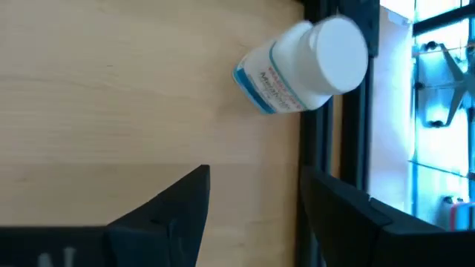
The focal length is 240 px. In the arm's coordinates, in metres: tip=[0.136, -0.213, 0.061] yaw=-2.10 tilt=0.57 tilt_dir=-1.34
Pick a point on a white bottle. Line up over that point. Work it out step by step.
White bottle: at (304, 67)
Going straight down, the gripper lands at: (206, 160)
Offset right in the image ≈ 0.030 m
Offset up in the image ≈ 0.054 m
Image right, in the arm's axes = (cos(yaw), sin(yaw)) = (cos(-2.10), sin(-2.10)) = (-0.505, -0.863)
Image up, in the arm's axes = (-sin(yaw), cos(yaw)) = (0.863, -0.505)
Move = offset right × image right + offset up × image up = 0.030 × (-0.505, -0.863) + 0.054 × (0.863, -0.505) = (0.031, -0.053) m
Goal = tip + move = (0.136, -0.213) + (0.031, -0.053) = (0.167, -0.266) m
Length of the move = √(0.031² + (-0.053)²) = 0.061 m
Lined up already (within 0.02 m)? 0.061 ≥ 0.02, so no
